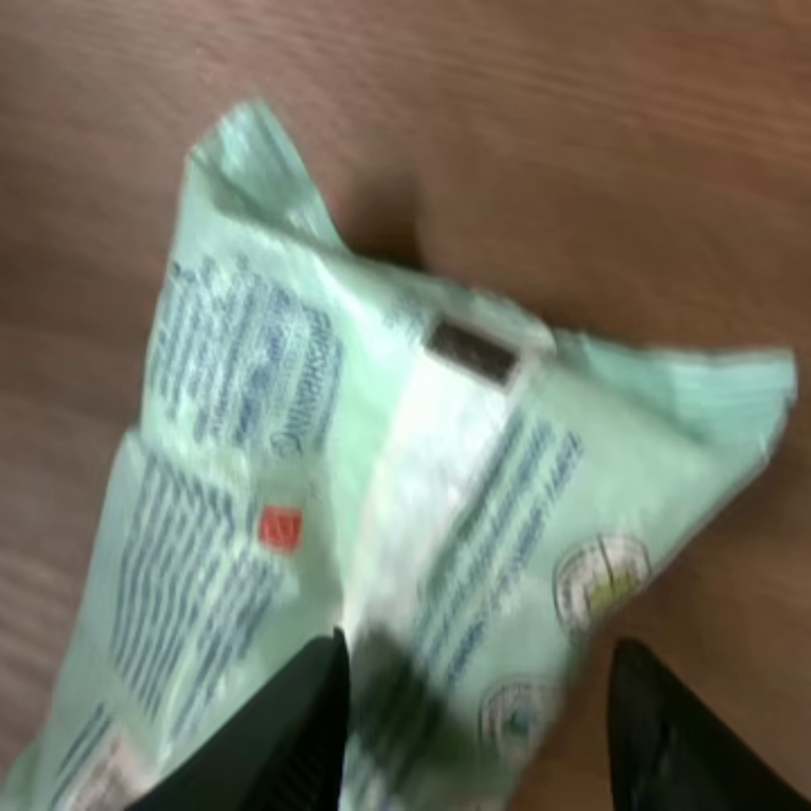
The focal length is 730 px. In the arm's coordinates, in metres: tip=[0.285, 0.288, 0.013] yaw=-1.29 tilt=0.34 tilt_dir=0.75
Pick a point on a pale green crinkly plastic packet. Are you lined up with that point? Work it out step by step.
Pale green crinkly plastic packet: at (417, 451)
Spot straight below the gripper: (475, 671)
Gap right in the image ≈ -0.007 m
Gap up in the image ≈ 0.028 m
Image right, in the arm's axes = (cos(yaw), sin(yaw)) = (cos(-1.29), sin(-1.29)) = (0.277, -0.961)
Image up, in the arm's axes = (-sin(yaw), cos(yaw)) = (0.961, 0.277)
Move = gap right * image right + gap up * image up = -0.007 * (0.277, -0.961) + 0.028 * (0.961, 0.277) = (0.025, 0.014) m
Target = tip + move = (0.285, 0.288) + (0.025, 0.014) = (0.310, 0.302) m
Distance to move = sqrt(0.025^2 + 0.014^2) = 0.029 m
Lined up (within 0.02 m)? 0.029 >= 0.02, so no
